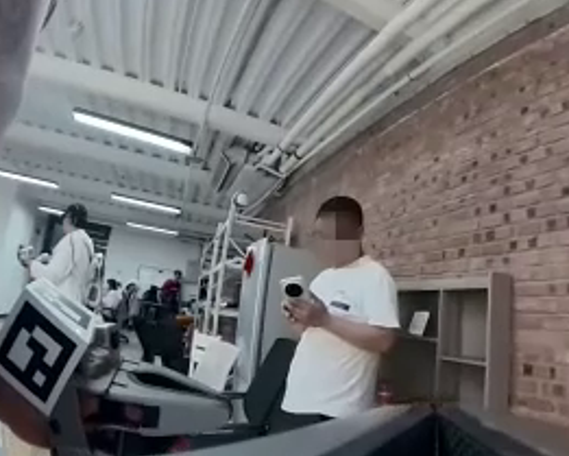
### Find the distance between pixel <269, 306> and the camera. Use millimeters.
~2020 mm

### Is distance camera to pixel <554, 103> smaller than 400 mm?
no

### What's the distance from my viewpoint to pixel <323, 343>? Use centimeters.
~116.5 cm

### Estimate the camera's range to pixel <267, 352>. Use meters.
~1.974 m

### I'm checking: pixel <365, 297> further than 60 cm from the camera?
yes

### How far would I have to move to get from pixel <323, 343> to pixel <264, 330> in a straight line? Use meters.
~0.882 m

